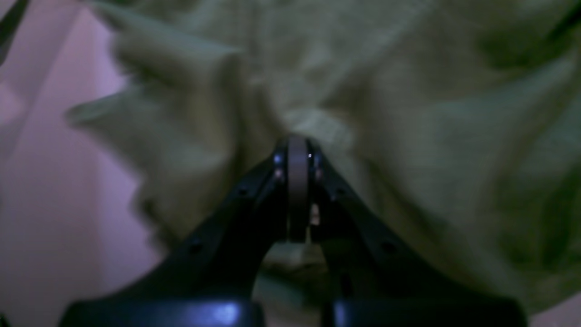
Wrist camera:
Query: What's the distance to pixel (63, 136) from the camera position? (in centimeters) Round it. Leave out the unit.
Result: 25
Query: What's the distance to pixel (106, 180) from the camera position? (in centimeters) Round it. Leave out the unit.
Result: 23
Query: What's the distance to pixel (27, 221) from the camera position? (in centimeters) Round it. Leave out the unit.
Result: 29
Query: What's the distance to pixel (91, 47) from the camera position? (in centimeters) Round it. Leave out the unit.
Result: 23
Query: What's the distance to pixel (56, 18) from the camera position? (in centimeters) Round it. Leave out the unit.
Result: 25
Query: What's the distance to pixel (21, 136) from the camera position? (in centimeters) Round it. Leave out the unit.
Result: 29
